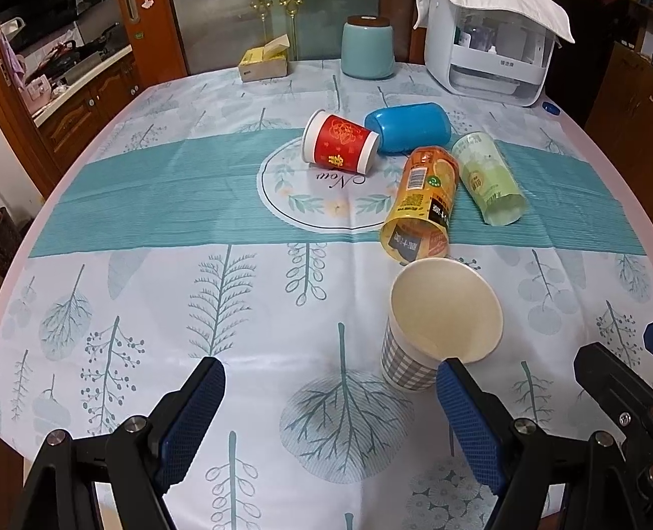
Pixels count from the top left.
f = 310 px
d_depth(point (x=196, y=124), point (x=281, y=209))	5.5 inches
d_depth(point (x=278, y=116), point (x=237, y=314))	8.1 inches
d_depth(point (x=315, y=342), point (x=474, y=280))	2.5 inches
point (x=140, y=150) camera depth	17.6 inches
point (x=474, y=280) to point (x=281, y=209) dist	8.8 inches
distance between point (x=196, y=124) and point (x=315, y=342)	17.7 inches
